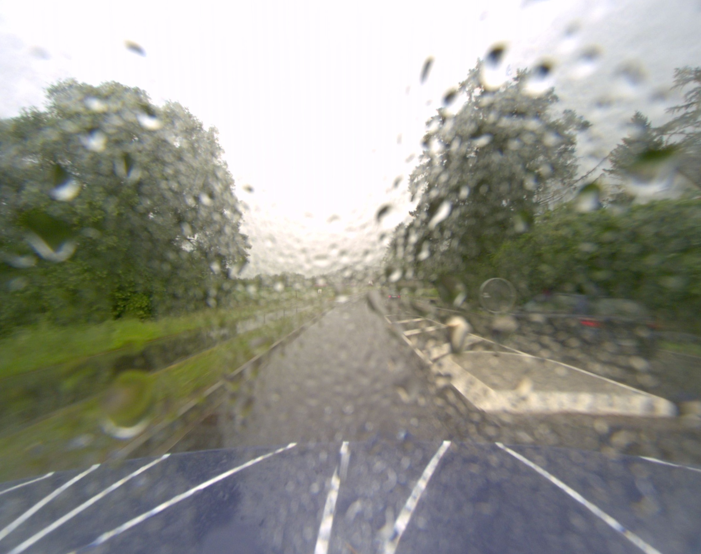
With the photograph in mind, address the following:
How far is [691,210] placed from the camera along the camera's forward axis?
9.33m

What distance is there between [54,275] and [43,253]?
6.73 ft

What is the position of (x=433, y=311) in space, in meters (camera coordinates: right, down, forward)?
(7.31, 3.08, 26.59)

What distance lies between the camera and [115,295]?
1873 centimetres

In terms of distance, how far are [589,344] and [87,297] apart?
78.6 feet

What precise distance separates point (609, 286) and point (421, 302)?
19003mm

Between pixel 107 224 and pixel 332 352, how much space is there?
63.7ft

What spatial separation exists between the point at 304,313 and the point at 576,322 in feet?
43.0

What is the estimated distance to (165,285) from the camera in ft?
71.8

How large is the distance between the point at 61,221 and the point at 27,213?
207 inches

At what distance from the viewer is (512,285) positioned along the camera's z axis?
18.8 m

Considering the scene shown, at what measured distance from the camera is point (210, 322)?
510 inches

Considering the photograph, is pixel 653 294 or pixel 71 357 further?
pixel 653 294

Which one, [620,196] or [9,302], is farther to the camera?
[620,196]

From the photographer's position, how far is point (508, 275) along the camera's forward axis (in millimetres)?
19326

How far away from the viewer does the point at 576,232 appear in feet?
44.7

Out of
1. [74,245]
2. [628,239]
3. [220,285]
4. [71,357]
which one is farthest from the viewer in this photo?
[220,285]

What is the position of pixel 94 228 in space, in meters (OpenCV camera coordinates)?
(-15.72, -2.90, 18.27)

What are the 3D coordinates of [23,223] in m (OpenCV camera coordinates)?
(-21.63, -3.45, 19.63)

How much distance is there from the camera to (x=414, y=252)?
1366 inches

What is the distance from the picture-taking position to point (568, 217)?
630 inches

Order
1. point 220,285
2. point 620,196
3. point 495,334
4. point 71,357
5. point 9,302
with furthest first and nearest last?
point 620,196
point 220,285
point 9,302
point 71,357
point 495,334

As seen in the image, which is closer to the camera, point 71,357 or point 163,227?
point 71,357
